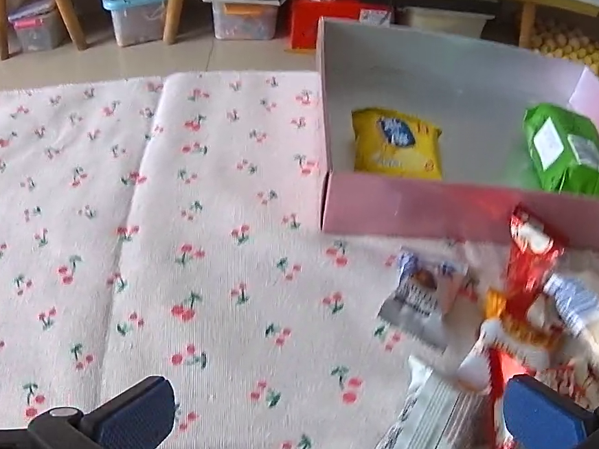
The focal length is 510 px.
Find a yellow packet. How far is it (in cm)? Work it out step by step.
Pixel: (398, 143)
Opposite edges: (354, 139), (439, 146)
Size in pixels = √((439 - 354)² + (146 - 139)²) = 85 px
True size ≈ 5.4 cm
Distance from the camera = focal length · true size / size in pixels = 510 · 5.4 / 85 = 32.4 cm
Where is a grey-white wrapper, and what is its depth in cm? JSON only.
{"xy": [422, 296], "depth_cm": 24.8}
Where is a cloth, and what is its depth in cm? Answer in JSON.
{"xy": [69, 220], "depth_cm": 27.7}
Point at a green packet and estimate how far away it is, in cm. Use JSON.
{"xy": [573, 152], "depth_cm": 30.4}
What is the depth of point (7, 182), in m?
0.29
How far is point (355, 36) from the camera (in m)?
0.39
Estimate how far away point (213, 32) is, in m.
1.11
